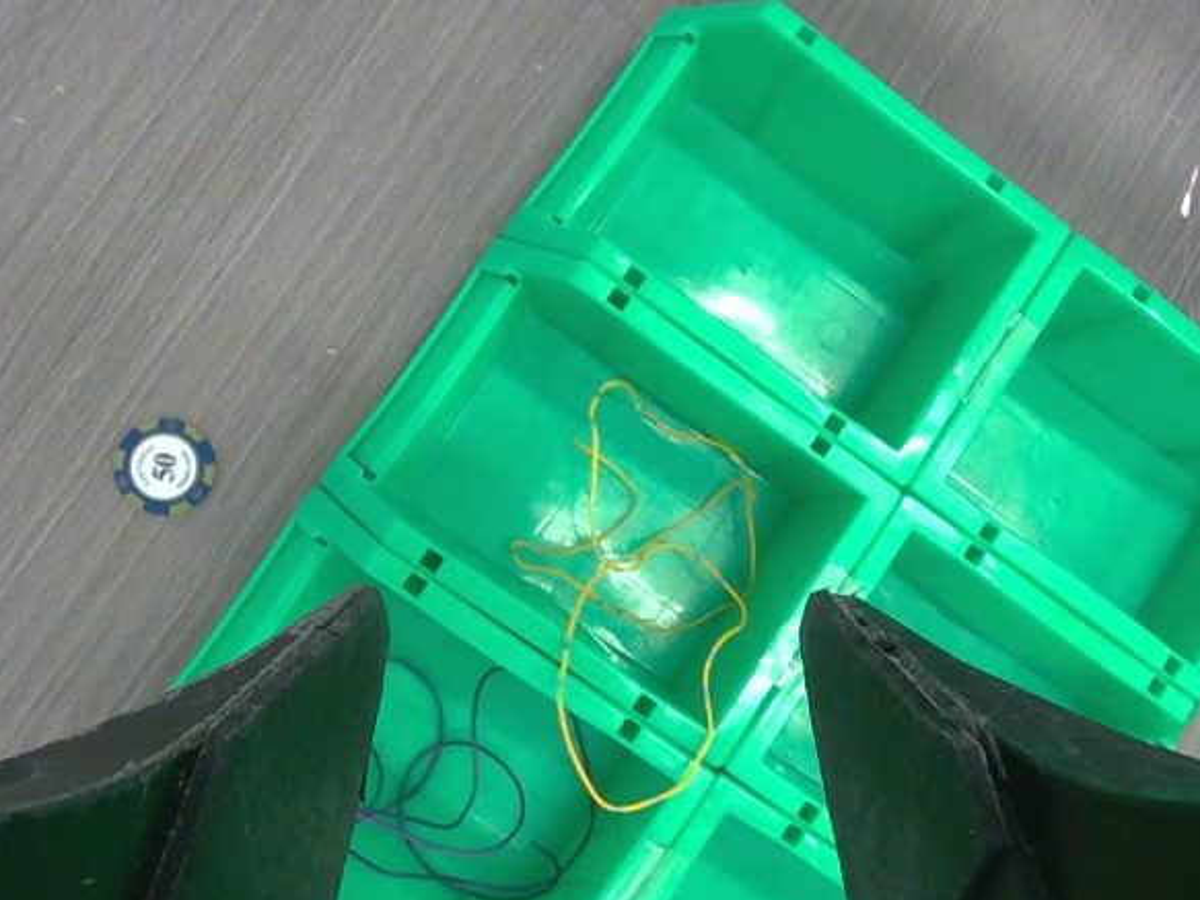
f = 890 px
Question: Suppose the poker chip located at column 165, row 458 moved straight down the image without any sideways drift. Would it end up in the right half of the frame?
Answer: No.

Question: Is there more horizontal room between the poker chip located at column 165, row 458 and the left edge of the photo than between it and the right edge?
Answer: No.

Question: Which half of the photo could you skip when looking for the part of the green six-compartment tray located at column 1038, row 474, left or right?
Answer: Left.

